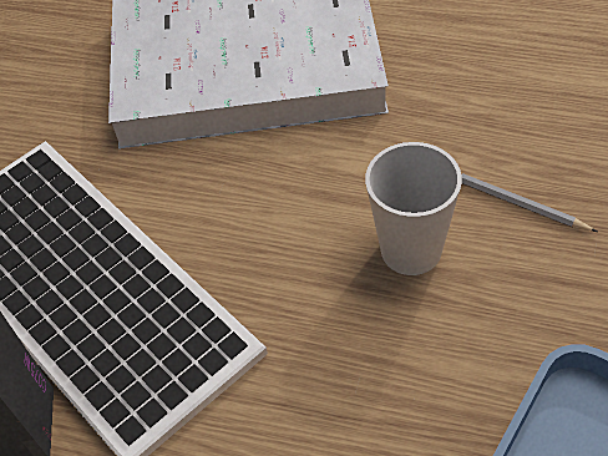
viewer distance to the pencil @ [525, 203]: 735 millimeters
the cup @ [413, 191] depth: 706 millimeters
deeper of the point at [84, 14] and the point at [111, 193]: the point at [84, 14]
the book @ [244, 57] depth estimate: 825 millimeters
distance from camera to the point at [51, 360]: 676 millimeters
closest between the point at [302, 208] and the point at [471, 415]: the point at [471, 415]
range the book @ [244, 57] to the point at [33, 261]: 264 millimeters
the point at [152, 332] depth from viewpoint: 680 millimeters
